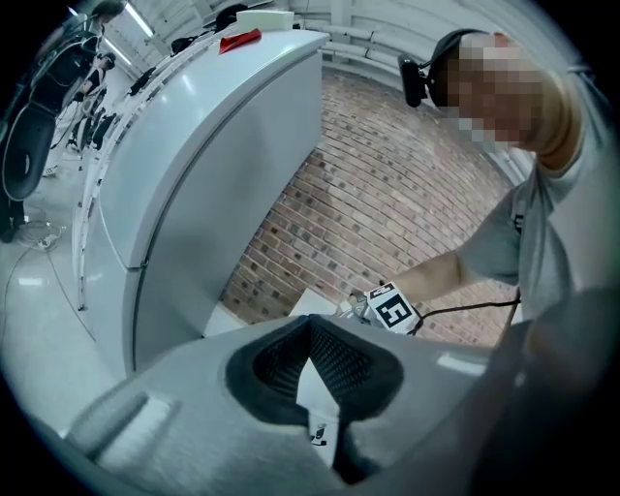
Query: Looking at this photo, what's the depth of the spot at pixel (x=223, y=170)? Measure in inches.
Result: 13.0 in
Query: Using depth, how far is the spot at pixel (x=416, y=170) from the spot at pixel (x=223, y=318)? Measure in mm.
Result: 1520 mm
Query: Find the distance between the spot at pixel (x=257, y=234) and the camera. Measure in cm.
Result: 79.8 cm
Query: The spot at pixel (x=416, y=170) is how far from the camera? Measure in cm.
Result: 73.5 cm
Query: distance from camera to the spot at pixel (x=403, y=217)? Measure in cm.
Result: 72.9 cm
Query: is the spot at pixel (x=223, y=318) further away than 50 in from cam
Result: no
